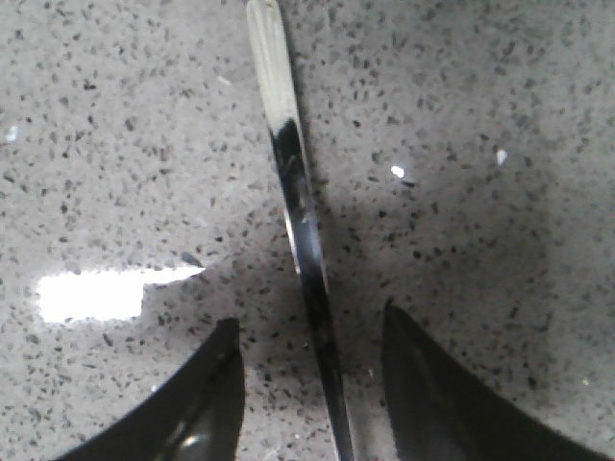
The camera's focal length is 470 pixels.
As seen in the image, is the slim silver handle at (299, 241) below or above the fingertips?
above
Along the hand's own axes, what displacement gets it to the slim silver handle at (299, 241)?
left 5 mm / up 20 mm / forward 20 mm
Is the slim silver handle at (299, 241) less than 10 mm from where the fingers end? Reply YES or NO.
NO
